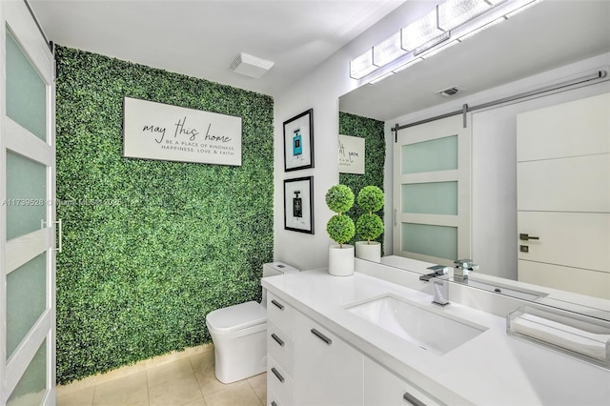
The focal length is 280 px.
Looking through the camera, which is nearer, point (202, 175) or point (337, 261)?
point (337, 261)

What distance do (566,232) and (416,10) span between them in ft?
4.13

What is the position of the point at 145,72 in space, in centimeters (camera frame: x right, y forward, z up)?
(-125, 215, 102)

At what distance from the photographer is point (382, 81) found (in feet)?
5.41

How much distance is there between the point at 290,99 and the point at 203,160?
947mm

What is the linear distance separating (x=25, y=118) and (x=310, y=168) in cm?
163

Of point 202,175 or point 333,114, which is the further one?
point 202,175

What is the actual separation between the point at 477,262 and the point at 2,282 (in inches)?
72.9

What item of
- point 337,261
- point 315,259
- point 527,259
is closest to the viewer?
point 527,259

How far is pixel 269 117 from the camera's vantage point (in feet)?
9.02

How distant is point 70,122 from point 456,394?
2.54 m

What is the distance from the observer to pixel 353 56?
6.01 ft

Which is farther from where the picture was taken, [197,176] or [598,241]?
[197,176]

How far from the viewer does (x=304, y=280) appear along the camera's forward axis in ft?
5.36

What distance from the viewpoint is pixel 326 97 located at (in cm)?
206

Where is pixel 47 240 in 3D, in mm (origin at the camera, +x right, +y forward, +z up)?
(-1456, 1553, -213)

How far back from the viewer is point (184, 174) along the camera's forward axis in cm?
230

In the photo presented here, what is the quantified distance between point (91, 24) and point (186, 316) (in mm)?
2153

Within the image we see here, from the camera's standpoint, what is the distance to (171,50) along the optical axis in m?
1.93

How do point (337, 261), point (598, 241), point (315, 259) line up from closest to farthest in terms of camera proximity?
point (598, 241) → point (337, 261) → point (315, 259)

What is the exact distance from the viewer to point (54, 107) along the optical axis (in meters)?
1.77

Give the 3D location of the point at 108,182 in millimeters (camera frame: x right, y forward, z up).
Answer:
(-1445, 2020, 150)

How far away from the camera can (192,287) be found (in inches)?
91.9
